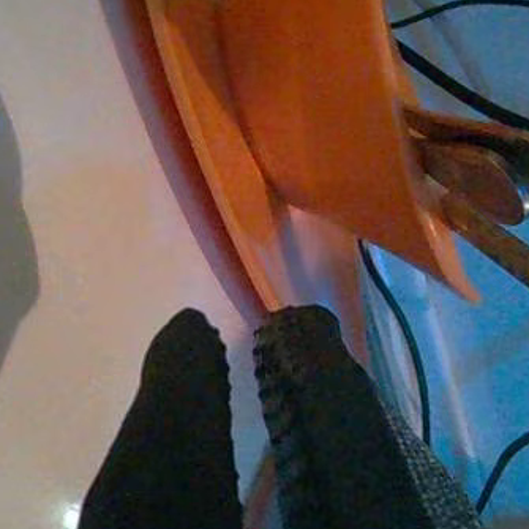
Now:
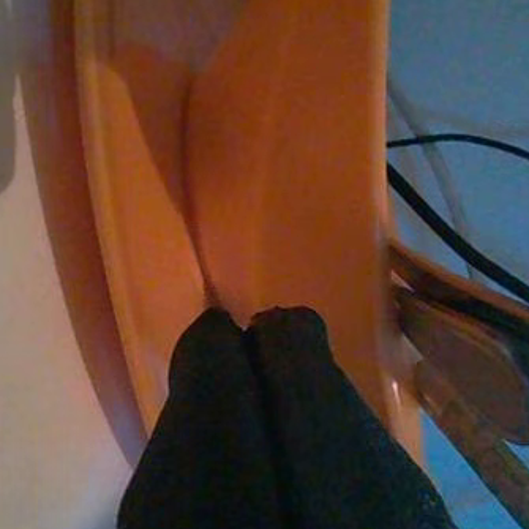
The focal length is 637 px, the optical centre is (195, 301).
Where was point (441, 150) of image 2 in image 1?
[450, 18]
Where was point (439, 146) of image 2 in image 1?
[448, 14]
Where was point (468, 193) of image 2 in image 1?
[481, 54]
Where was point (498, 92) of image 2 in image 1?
out of view
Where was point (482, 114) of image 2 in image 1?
out of view
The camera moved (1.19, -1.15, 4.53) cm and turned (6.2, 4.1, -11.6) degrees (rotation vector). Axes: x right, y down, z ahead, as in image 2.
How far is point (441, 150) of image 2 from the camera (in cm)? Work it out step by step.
In image 1: (450, 18)
Lens distortion: small
With the camera's turn undone = (450, 18) rotated by (-6.2, -4.1, 11.6) degrees = (432, 151)
Parallax in x = 432 - 441 = -9 px, too small to triangulate
Depth ~ 37.6 cm
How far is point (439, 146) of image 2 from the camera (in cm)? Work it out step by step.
In image 1: (448, 14)
Lens distortion: small
With the camera's turn undone = (448, 14) rotated by (-6.2, -4.1, 11.6) degrees = (431, 147)
Parallax in x = 431 - 439 = -8 px, too small to triangulate
Depth ~ 37.6 cm
